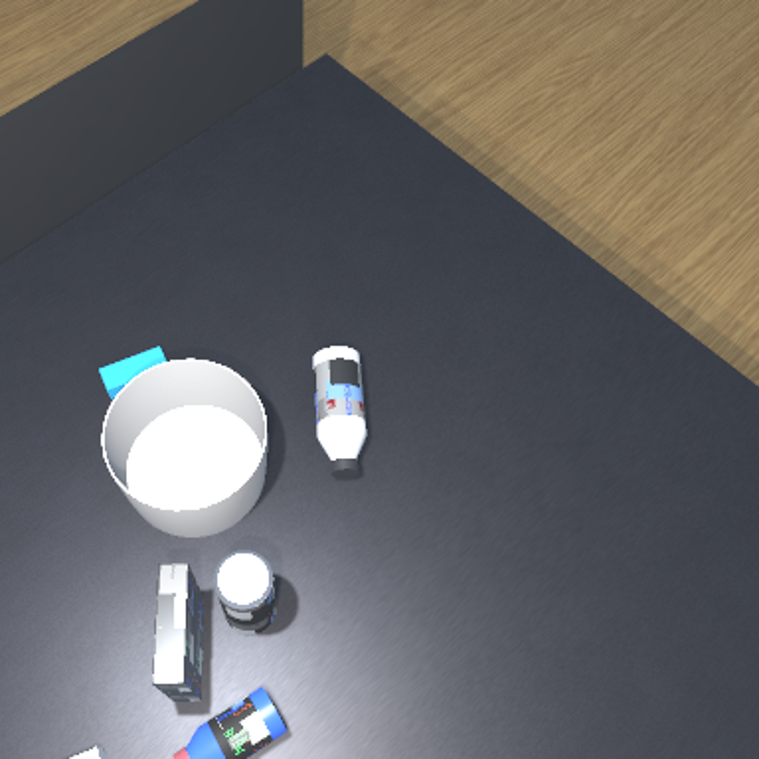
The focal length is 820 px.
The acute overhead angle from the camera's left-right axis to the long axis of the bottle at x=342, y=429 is 85°.
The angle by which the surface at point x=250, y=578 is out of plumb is 90°.
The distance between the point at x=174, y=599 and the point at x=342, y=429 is 267 mm.
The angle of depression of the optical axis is 62°.
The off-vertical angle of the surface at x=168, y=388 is 3°.
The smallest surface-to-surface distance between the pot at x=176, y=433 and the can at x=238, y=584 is 58 mm.
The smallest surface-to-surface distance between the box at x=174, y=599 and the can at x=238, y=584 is 22 mm.
